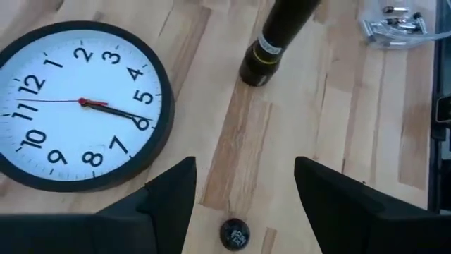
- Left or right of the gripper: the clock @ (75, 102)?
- Going by the photo, left.
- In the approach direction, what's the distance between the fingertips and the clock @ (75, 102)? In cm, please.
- The clock @ (75, 102) is 17.1 centimeters ahead.
